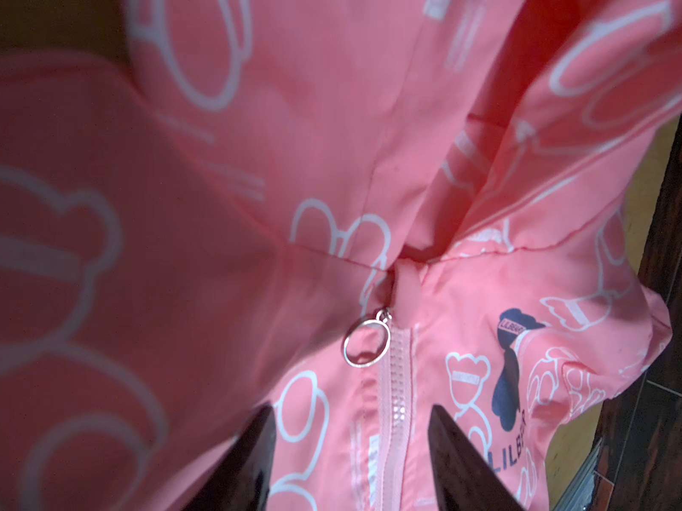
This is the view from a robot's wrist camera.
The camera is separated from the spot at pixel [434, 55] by 8.1 cm.
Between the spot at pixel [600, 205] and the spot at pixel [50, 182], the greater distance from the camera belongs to the spot at pixel [600, 205].
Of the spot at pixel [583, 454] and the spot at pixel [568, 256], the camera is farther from the spot at pixel [583, 454].
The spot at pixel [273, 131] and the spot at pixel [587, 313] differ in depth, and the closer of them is the spot at pixel [273, 131].
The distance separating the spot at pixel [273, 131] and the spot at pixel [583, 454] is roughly 68.7 cm.
